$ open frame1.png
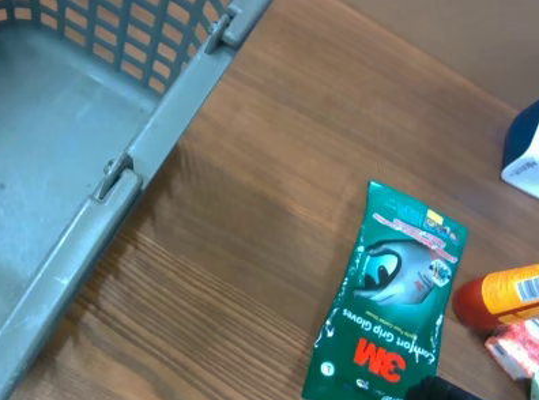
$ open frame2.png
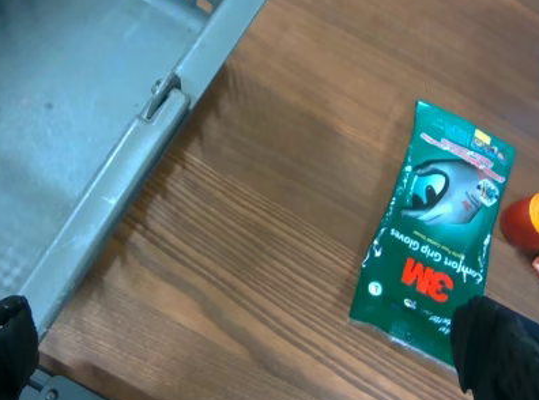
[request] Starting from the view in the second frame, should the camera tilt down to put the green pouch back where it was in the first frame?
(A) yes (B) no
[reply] (B) no
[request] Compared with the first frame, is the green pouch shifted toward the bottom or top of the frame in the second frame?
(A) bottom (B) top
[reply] (B) top
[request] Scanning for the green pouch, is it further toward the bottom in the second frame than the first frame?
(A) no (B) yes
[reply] (A) no
